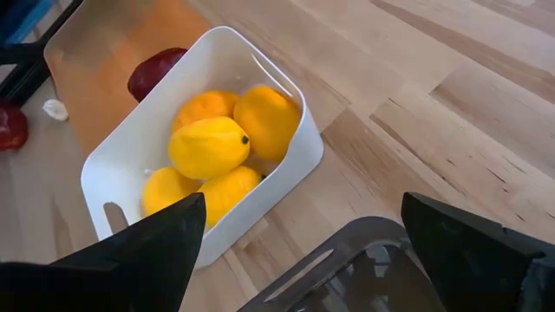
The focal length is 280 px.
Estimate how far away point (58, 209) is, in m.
0.388
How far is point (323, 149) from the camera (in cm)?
26.1
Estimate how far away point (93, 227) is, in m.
0.351
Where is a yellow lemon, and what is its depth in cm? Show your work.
Pixel: (209, 147)
Edges: (171, 159), (247, 136)
Apparent size = √((247 − 171)² + (159 − 136)²) = 79 px
Physical size ≈ 6.3 cm
Depth = focal length × physical size ÷ apparent size = 280 × 6.3 ÷ 79 = 22.3 cm
